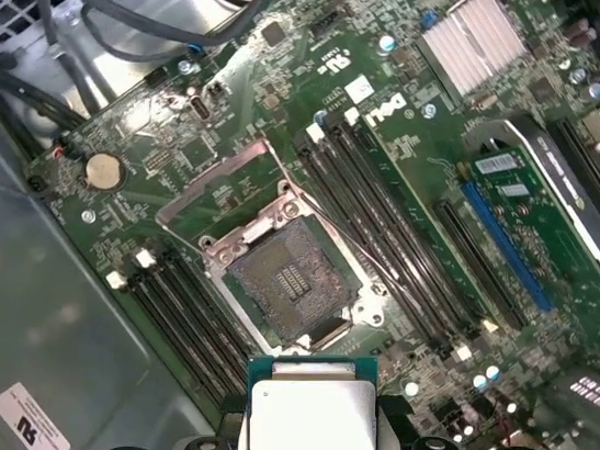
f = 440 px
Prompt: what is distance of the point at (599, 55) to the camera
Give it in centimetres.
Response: About 25.5cm.

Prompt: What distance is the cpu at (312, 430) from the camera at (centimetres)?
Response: Somewhere near 13.8cm.

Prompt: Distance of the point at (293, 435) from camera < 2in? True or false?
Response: False.

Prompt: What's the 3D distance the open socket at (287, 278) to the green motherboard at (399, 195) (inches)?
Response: Looks like 3.1in.

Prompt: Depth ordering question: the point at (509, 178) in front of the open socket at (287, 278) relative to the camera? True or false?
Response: True.

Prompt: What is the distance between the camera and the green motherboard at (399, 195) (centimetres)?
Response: Roughly 24.1cm from the viewpoint.

